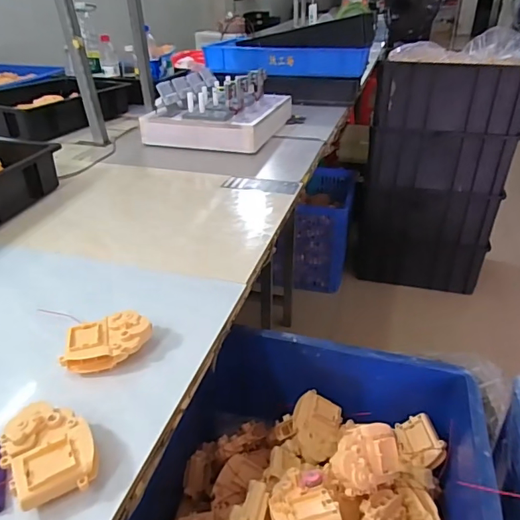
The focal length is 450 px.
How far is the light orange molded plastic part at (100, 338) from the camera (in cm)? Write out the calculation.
Opposite edges: (59, 358), (152, 330)
Actual size ≈ 11.4 cm
Size in pixels = √((152 − 59)² + (358 − 330)²) = 97 px
Distance = focal length × actual size ÷ size in pixels = 450 × 11.4 ÷ 97 = 52.9 cm
